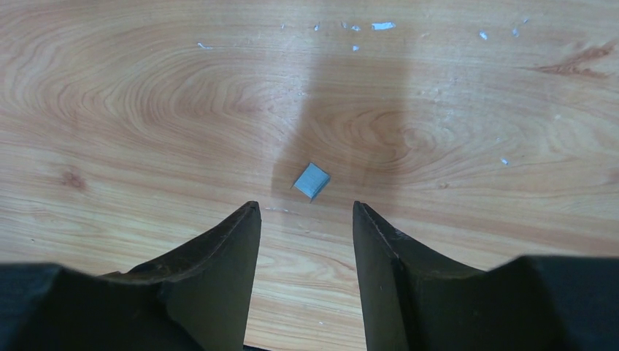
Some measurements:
**Between pixel (352, 78) and pixel (211, 216), which is at greater depth?**
In terms of distance to the camera, between pixel (352, 78) and pixel (211, 216) the larger belongs to pixel (211, 216).

**Range to pixel (358, 306)?**
In this image, the depth of pixel (358, 306) is roughly 7.4 inches.

**So how far away from us is pixel (376, 100) in this picture?**
Measured from the camera, pixel (376, 100) is 5.4 inches away.

